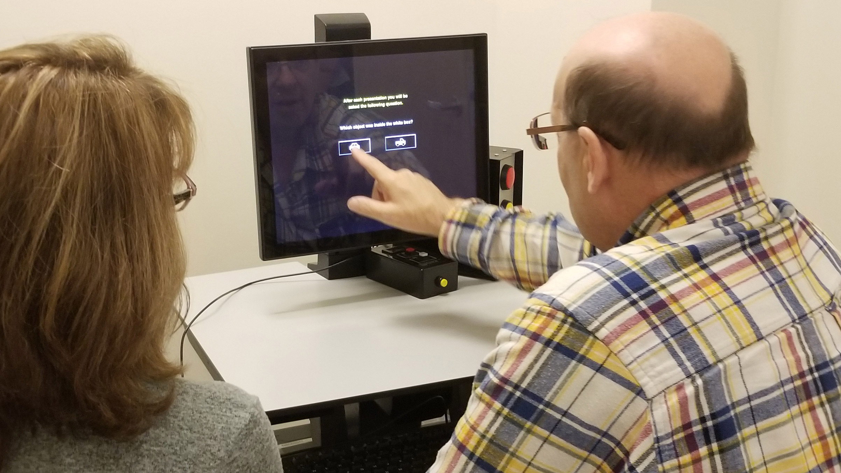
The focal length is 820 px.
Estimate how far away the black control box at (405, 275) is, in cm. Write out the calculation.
Opposite edges: (364, 260), (457, 282)
True size ≈ 20.8 cm
Size in the image = √((457 - 364)² + (282 - 260)²) = 96 px
Distance from the camera = focal length · true size / size in the image = 820 · 20.8 / 96 = 177.7 cm
